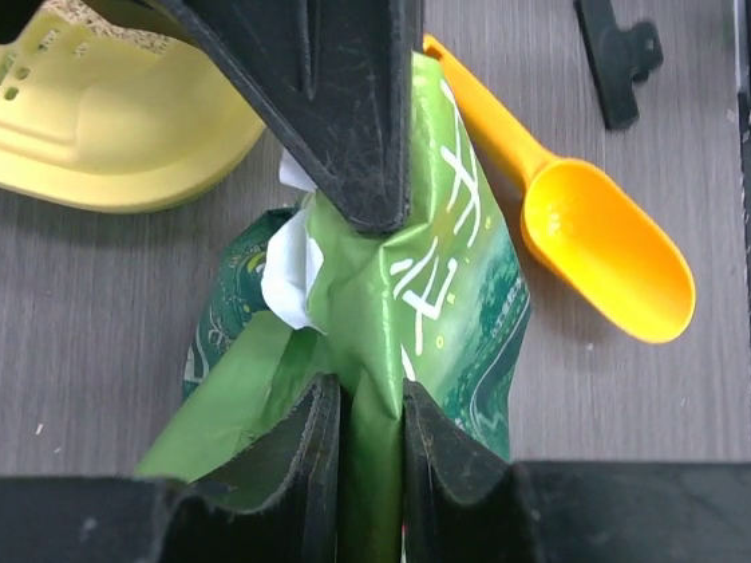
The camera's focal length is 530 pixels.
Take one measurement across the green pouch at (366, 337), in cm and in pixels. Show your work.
Real size ≈ 13.9 cm
Opposite edges: (224, 258), (506, 415)
Size in the image = √((506 − 224)² + (415 − 258)²) = 323 px
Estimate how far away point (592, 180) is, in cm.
30.5
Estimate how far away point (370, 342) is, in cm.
12.3
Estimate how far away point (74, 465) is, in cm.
27.0
